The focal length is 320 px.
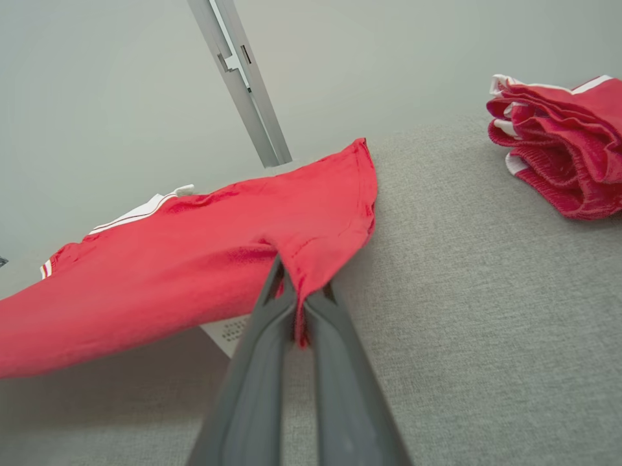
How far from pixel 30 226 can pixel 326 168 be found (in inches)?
40.94

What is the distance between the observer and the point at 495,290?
20.0 cm

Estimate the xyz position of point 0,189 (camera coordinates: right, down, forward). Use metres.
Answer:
(-0.887, -0.123, 0.826)

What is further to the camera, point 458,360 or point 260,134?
point 260,134

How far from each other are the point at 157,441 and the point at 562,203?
12.31 inches

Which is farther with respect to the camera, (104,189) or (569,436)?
(104,189)

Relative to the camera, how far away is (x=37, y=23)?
586 mm

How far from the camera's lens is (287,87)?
66.4cm

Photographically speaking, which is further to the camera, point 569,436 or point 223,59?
point 223,59

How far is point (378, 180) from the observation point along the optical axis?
1.078ft

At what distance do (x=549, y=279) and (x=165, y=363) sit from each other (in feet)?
0.858

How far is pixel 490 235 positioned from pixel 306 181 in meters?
0.185

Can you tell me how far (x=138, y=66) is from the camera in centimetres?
64.4

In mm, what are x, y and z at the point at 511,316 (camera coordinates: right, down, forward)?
(113, 47, 186)

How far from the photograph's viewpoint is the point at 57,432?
21.5 centimetres

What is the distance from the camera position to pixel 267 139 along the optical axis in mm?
743

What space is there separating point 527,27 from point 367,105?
315mm

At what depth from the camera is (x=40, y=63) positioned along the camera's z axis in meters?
0.633

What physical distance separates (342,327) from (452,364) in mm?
134

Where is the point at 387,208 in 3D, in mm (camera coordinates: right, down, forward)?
(67, -22, 288)

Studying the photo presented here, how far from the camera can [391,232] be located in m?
0.261

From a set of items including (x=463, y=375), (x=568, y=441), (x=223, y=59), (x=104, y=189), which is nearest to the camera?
(x=568, y=441)

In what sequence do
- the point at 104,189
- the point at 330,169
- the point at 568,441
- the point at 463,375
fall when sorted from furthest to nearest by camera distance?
1. the point at 104,189
2. the point at 330,169
3. the point at 463,375
4. the point at 568,441
